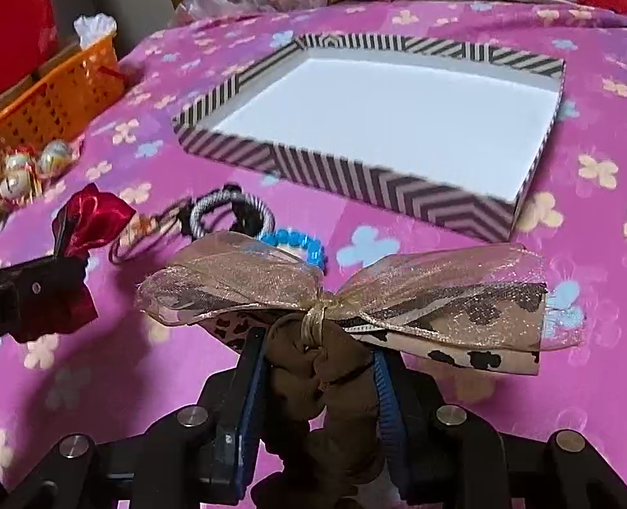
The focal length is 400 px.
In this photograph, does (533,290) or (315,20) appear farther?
(315,20)

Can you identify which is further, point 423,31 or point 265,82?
point 423,31

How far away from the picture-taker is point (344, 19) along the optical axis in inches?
23.94

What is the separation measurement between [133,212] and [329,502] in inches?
7.27

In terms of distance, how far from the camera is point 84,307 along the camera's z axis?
0.187m

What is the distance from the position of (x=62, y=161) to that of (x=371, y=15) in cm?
54.7

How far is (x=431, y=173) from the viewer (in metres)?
0.277

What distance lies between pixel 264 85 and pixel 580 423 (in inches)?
17.71

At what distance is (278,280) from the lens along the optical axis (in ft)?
0.370

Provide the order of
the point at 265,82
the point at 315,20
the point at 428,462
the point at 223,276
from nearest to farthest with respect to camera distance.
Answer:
the point at 428,462 < the point at 223,276 < the point at 265,82 < the point at 315,20

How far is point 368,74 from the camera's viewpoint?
0.413m

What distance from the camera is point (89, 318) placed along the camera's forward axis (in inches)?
7.37

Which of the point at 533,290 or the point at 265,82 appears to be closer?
the point at 533,290

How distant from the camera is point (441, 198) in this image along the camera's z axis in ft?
0.726

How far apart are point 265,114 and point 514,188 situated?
0.265 metres

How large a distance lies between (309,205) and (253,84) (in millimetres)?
227

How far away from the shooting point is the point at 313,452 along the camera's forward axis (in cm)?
10.3

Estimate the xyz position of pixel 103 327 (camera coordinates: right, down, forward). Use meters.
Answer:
(-0.149, 0.053, 0.253)

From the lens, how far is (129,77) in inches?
26.06

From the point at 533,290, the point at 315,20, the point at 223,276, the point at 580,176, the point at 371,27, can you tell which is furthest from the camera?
the point at 315,20

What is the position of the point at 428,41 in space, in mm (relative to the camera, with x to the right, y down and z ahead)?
(123, -226, 369)

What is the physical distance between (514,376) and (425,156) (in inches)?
7.23

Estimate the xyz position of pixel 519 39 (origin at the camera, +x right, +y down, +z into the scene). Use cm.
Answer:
(27.5, -28.3, 42.2)
